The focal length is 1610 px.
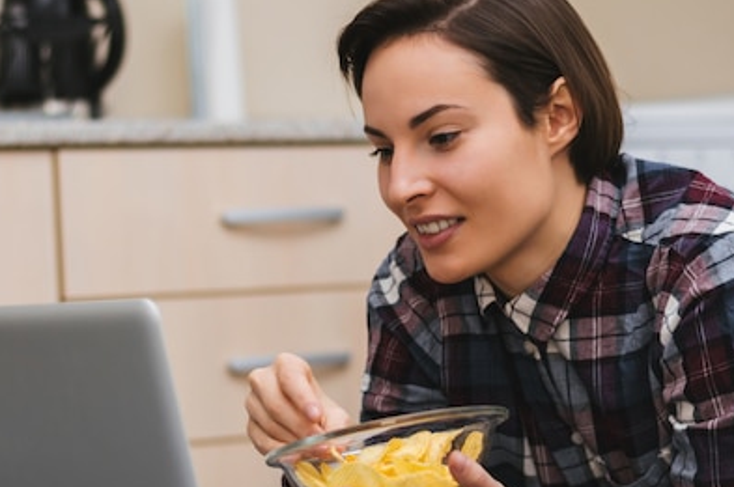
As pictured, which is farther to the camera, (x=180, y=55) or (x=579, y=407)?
(x=180, y=55)

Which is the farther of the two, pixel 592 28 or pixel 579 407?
pixel 592 28

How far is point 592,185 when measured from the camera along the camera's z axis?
4.99 feet

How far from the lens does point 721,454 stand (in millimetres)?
1324

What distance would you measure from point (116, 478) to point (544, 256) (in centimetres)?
60

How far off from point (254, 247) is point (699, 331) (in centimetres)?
150

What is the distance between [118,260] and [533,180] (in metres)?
1.34

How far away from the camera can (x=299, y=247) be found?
9.21 feet

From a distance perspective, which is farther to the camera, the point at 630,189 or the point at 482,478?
the point at 630,189

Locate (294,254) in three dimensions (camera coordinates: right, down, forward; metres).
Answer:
(-0.13, 0.02, 2.80)

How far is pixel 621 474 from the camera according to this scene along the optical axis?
150 cm

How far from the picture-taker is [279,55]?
3.39 meters

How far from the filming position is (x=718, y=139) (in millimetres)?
2980

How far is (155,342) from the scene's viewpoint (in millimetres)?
968

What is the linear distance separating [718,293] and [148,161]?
59.3 inches

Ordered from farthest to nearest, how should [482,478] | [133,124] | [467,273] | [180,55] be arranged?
[180,55]
[133,124]
[467,273]
[482,478]

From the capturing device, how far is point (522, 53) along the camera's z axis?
4.76 feet

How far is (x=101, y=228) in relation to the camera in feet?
8.72

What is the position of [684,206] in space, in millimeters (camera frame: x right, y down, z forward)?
(287, -34, 1457)

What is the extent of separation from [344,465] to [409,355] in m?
0.52

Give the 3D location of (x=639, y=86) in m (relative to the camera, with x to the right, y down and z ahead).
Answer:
(0.56, -0.32, 3.34)

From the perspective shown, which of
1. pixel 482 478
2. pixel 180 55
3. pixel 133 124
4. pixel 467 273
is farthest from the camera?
pixel 180 55

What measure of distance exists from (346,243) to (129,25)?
0.74 metres
